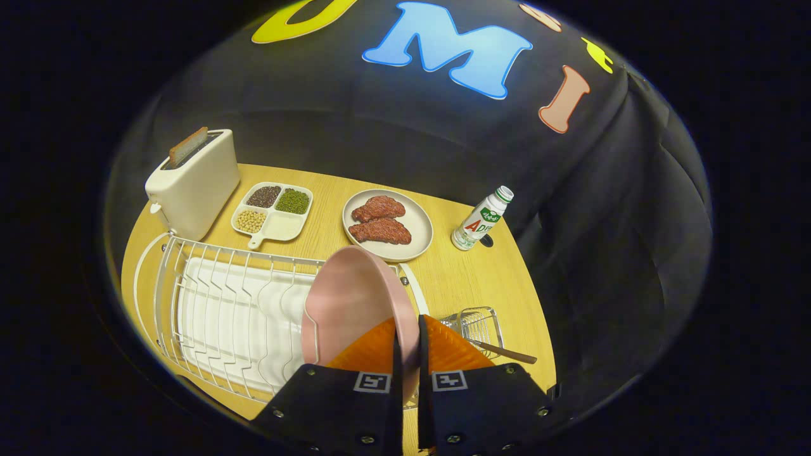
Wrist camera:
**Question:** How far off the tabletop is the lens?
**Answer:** 335 mm

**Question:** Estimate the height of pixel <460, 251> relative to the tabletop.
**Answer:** 0 mm

